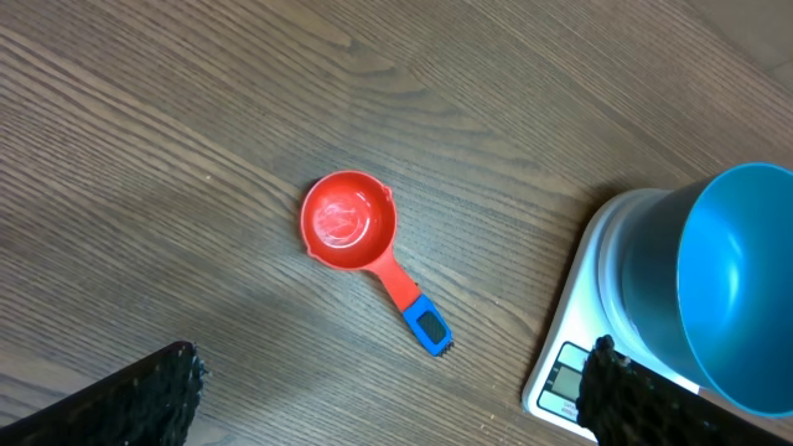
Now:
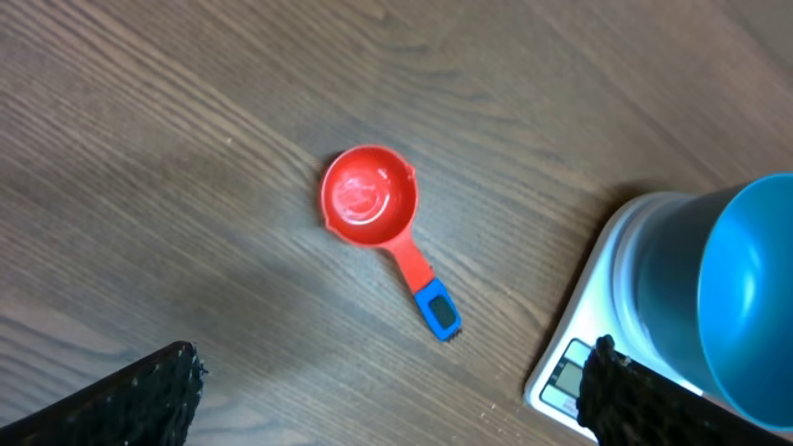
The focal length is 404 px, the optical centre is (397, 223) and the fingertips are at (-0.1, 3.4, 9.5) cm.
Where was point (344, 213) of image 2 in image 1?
[326, 239]
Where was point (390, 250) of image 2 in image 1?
[374, 271]
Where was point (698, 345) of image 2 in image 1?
[682, 336]
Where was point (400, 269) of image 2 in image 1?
[386, 289]
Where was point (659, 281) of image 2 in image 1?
[642, 277]
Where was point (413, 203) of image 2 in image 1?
[392, 223]
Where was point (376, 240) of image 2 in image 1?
[359, 263]
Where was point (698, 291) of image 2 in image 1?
[677, 281]
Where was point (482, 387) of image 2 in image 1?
[479, 398]
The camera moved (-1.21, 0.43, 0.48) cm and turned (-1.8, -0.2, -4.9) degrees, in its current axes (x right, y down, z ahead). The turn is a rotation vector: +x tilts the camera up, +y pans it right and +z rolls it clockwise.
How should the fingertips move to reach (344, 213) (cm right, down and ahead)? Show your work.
In image 1: (326, 239)
Lens distortion: small
Corrected for the turn = (326, 239) rotated by (1.8, 0.2, 4.9) degrees = (327, 220)
Disparity in x = 327 - 344 = -17 px
Pixels from centre = 327 - 397 = -70 px
Depth = (focal length * move right - pixels from centre * move ahead) / disparity = (404 * (-1.21) - (-70) * 0.48) / (-17) = (-488.84 - (-33.6)) / (-17) = -455.24 / (-17) = 26.8 cm
Right of the camera = (x - centre x) * depth / focal length = (344 - 397) * 26.8 / 404 = -3.5 cm
Down from the camera = (y - centre y) * depth / focal length = (213 - 223) * 26.8 / 404 = -0.7 cm
From the fingertips = (right, down, depth) - fingertips = (-3.5, -0.7, 26.8) - (-0.1, 3.4, 9.5) = (-3.4, -4.1, 17.3) cm
Is that point where the fingertips would close? no
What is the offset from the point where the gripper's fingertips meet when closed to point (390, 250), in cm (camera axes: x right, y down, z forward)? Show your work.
In image 1: (374, 271)
Lens distortion: small
Corrected for the turn = (374, 271) rotated by (1.8, 0.2, 4.9) degrees = (372, 256)
Disparity in x = 372 - 390 = -18 px
Pixels from centre = 372 - 397 = -25 px
Depth = (focal length * move right - pixels from centre * move ahead) / disparity = (404 * (-1.21) - (-25) * 0.48) / (-18) = (-488.84 - (-12)) / (-18) = -476.84 / (-18) = 26.5 cm
Right of the camera = (x - centre x) * depth / focal length = (390 - 397) * 26.5 / 404 = -0.5 cm
Down from the camera = (y - centre y) * depth / focal length = (250 - 223) * 26.5 / 404 = 1.8 cm
From the fingertips = (right, down, depth) - fingertips = (-0.5, 1.8, 26.5) - (-0.1, 3.4, 9.5) = (-0.4, -1.6, 17.0) cm
Is that point where the fingertips would close? no
